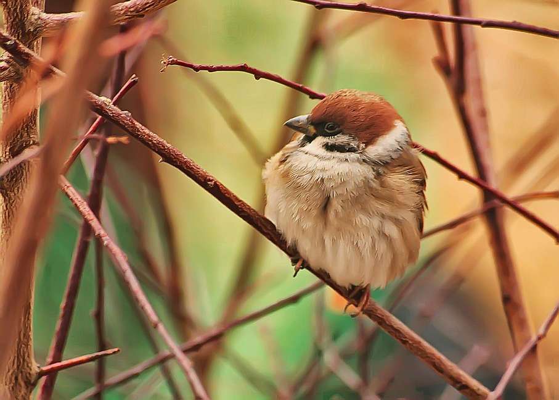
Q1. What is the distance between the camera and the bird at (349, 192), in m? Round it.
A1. 0.28 m

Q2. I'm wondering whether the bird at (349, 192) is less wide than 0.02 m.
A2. Nope

